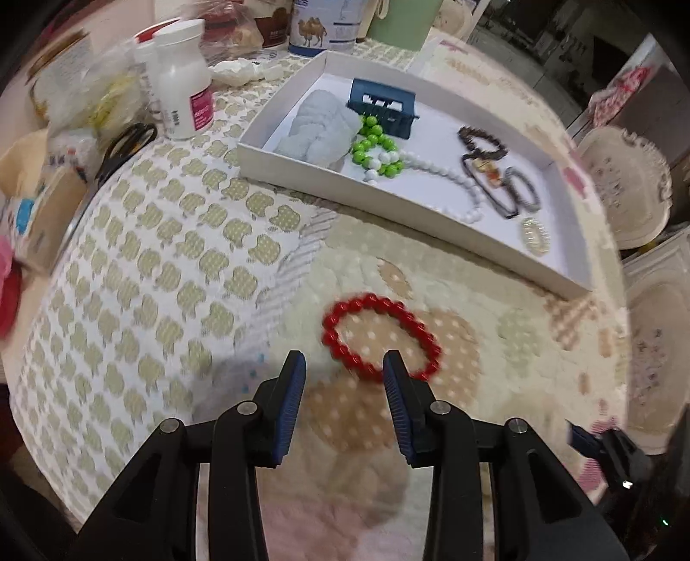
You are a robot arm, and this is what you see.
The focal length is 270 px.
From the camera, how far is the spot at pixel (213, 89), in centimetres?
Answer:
20.3
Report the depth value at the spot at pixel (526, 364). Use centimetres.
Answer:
17.3
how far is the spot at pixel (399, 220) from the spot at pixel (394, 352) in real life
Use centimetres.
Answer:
10.0
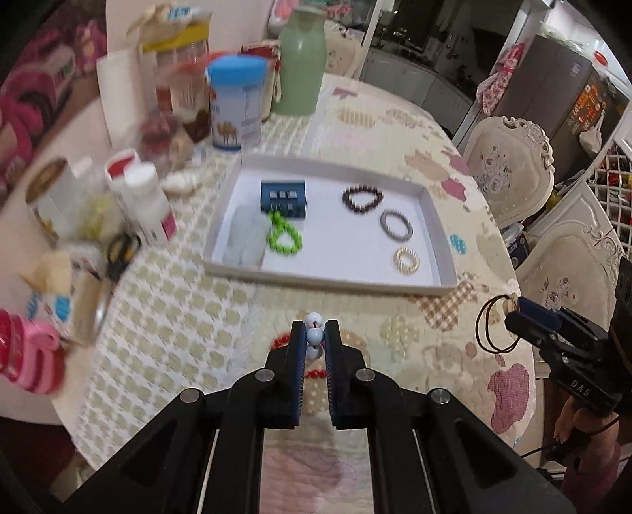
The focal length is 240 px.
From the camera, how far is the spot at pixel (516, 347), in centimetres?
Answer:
30.5
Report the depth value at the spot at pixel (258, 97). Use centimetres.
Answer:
33.8
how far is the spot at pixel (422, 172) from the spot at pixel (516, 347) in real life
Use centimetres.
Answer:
41.9
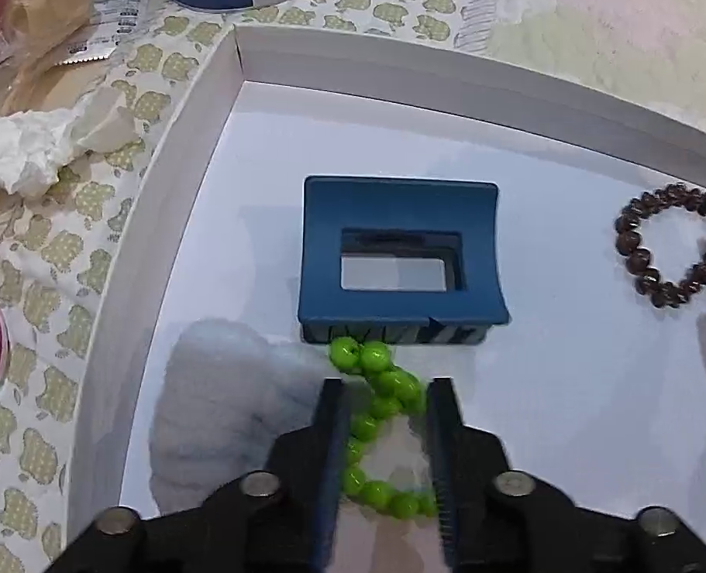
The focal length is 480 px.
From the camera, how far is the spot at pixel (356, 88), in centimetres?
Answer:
19.5
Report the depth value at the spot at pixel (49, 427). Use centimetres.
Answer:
14.7
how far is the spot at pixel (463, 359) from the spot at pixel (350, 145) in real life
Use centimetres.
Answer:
9.7
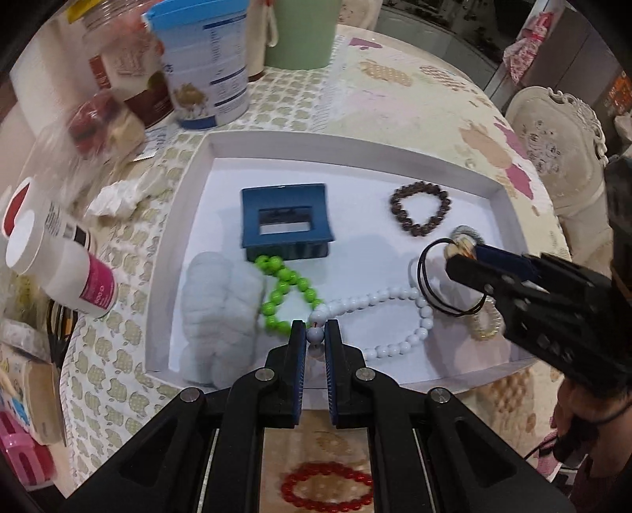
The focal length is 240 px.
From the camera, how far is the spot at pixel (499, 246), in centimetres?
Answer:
22.3
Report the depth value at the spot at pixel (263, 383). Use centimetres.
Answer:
7.1
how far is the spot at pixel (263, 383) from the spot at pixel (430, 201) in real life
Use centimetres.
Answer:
23.1
